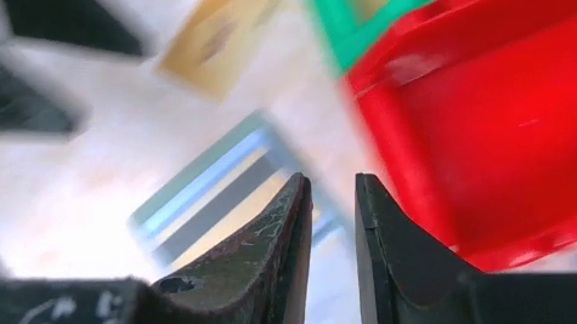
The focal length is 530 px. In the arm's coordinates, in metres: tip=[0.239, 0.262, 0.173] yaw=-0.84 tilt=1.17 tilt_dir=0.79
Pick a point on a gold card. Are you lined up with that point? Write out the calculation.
Gold card: at (214, 45)
Where the gripper would land if lowered straight down: (380, 226)
Offset right in the image ~ -0.107 m
Offset up in the image ~ 0.117 m
Image right, in the arm's axes = (cos(yaw), sin(yaw)) = (cos(-0.84), sin(-0.84)) = (0.667, -0.745)
Image up, in the arm's axes = (-sin(yaw), cos(yaw)) = (0.745, 0.667)
Move = offset right * image right + offset up * image up = -0.107 * (0.667, -0.745) + 0.117 * (0.745, 0.667) = (0.016, 0.158) m
Goal = tip + move = (0.239, 0.262) + (0.016, 0.158) = (0.255, 0.420) m
Length of the move = sqrt(0.016**2 + 0.158**2) = 0.159 m
Lined up (within 0.02 m)? 0.159 >= 0.02, so no
